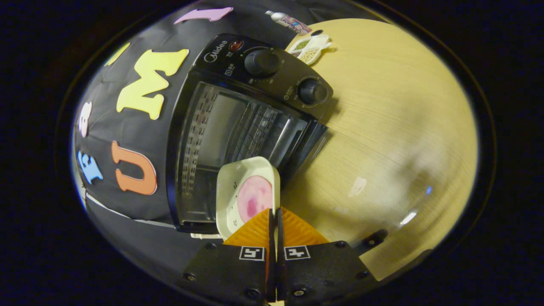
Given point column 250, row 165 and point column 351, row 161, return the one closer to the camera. point column 351, row 161
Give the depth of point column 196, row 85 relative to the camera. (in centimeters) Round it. 9 centimeters
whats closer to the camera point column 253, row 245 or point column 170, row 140 point column 253, row 245
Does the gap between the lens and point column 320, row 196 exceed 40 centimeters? no
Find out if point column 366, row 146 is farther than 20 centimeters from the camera no
